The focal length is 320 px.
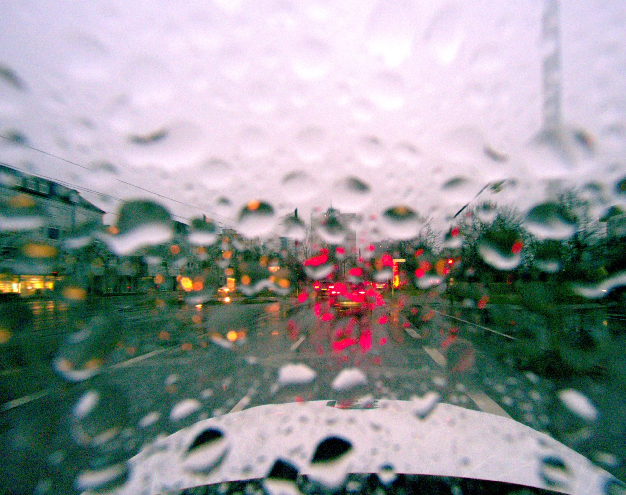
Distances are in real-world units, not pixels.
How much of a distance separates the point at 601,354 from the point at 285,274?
23923 millimetres

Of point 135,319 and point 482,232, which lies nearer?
point 135,319

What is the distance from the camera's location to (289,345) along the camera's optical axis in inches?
298

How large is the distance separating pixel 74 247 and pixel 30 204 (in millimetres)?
8484

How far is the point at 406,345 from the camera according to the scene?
80.2 feet

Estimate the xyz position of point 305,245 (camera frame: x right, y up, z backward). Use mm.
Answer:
(-678, 98, -36581)

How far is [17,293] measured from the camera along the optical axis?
45.1 m

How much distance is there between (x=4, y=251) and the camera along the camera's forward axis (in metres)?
44.3

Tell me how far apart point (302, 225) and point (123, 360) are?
30348 mm

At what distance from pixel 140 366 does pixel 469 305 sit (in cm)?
1769

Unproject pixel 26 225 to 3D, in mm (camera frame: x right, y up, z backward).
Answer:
(-37330, 2562, -47074)

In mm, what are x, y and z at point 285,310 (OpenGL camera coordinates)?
(-2273, -5445, -27719)

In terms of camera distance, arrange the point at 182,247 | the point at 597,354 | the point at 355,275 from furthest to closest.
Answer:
the point at 182,247 > the point at 355,275 > the point at 597,354

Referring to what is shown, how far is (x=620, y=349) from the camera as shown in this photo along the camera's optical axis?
5670 millimetres

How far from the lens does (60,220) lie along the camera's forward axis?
170ft

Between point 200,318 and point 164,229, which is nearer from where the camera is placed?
point 200,318

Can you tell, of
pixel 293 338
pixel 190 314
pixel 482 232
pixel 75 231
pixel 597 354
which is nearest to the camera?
pixel 597 354

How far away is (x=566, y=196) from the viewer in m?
23.7

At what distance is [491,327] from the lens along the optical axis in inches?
368

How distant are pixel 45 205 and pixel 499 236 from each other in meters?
60.2

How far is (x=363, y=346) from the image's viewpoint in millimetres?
12450

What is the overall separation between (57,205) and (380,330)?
5627 centimetres

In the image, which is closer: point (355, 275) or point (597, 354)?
point (597, 354)
